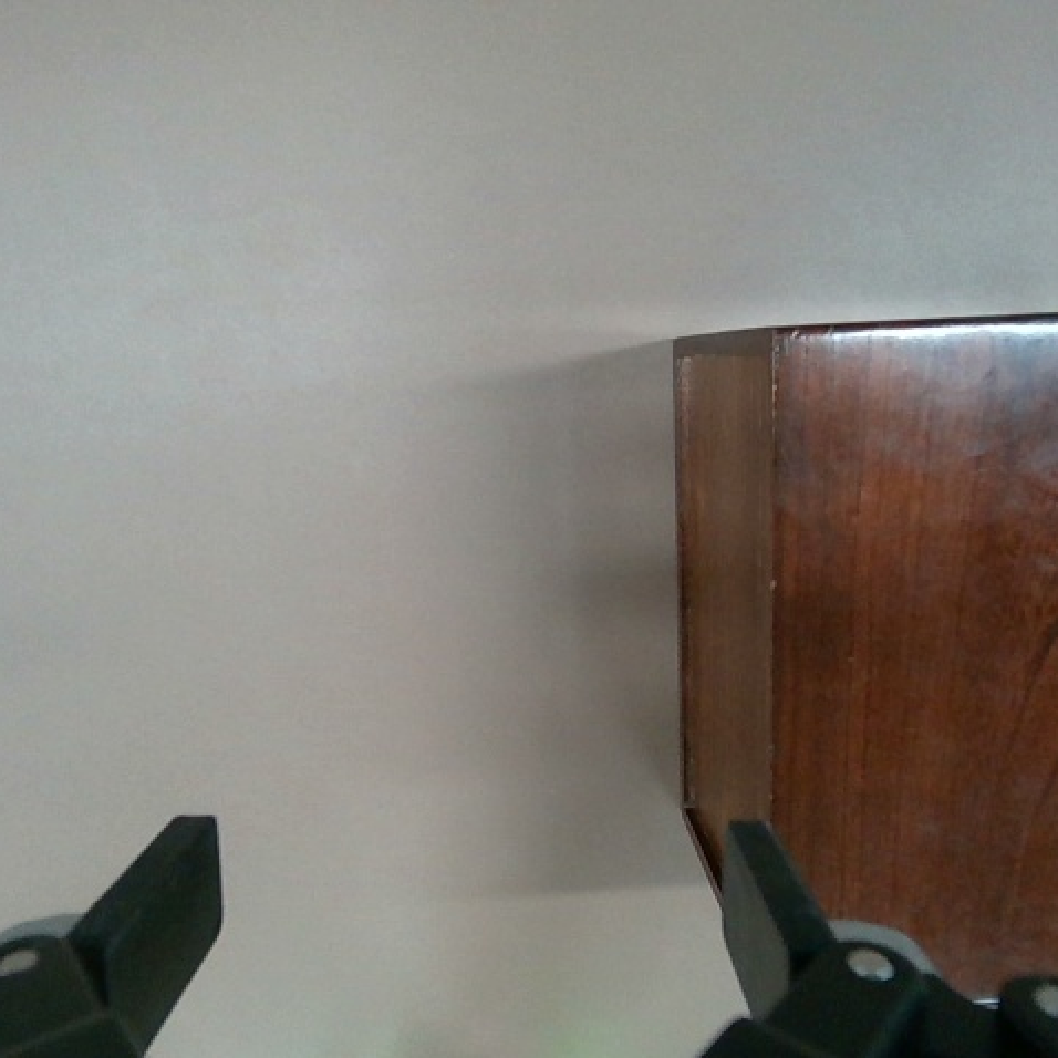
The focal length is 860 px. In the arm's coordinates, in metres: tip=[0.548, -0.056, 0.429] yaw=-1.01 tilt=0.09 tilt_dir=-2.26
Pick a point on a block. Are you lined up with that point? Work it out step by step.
Block: at (952, 525)
Going straight down, the gripper lands at: (492, 524)
Gap right in the picture ≈ 0.211 m
Gap up in the picture ≈ 0.027 m
Picture right, in the arm's axes = (cos(yaw), sin(yaw)) = (cos(-1.01), sin(-1.01)) = (0.532, -0.847)
Picture up, in the arm's axes = (-sin(yaw), cos(yaw)) = (0.847, 0.532)
Move = gap right × picture right + gap up × picture up = 0.211 × (0.532, -0.847) + 0.027 × (0.847, 0.532) = (0.135, -0.164) m
Goal = tip + move = (0.548, -0.056) + (0.135, -0.164) = (0.683, -0.220) m
Distance to move = √(0.135² + (-0.164)²) = 0.212 m
Lined up (within 0.02 m)? 0.212 ≥ 0.02, so no
